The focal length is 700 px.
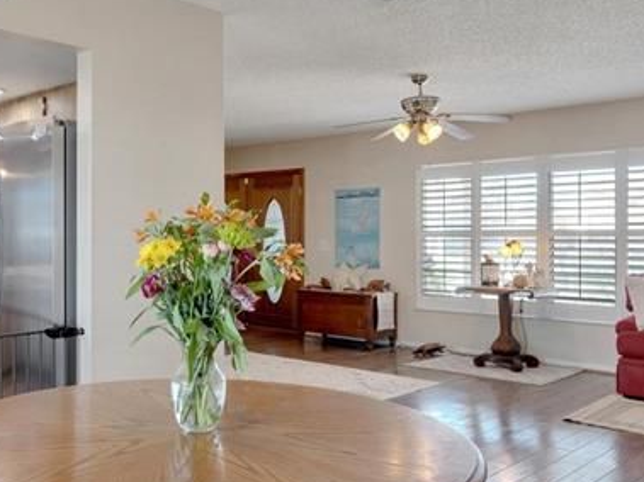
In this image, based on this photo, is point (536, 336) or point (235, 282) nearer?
point (235, 282)

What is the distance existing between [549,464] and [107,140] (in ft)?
9.55

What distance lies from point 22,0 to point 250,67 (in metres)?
2.29

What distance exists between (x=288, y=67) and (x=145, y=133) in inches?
75.2

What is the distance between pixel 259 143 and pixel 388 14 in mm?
5449

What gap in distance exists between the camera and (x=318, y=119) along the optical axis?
7.42 m

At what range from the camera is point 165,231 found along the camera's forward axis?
4.91 feet

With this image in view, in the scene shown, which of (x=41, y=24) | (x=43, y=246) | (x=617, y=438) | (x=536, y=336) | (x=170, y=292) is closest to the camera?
(x=170, y=292)

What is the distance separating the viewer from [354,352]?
25.0ft

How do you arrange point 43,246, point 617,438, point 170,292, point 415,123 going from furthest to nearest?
1. point 415,123
2. point 617,438
3. point 43,246
4. point 170,292

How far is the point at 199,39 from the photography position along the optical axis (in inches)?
149

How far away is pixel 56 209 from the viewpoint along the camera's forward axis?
3.52m

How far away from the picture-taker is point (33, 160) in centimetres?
369

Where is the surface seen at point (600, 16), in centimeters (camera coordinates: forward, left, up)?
(418, -150, 126)

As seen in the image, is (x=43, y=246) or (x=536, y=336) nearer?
(x=43, y=246)

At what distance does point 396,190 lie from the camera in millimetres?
8177

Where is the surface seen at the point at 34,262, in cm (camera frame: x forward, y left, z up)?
(364, 160, -11)

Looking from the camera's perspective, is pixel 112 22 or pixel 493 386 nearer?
pixel 112 22

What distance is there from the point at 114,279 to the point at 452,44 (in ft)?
8.90

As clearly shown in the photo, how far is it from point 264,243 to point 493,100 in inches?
215

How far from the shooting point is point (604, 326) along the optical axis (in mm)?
6885

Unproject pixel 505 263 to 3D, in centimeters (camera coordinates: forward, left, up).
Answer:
(730, -174, -22)

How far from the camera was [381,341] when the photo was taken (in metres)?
7.98
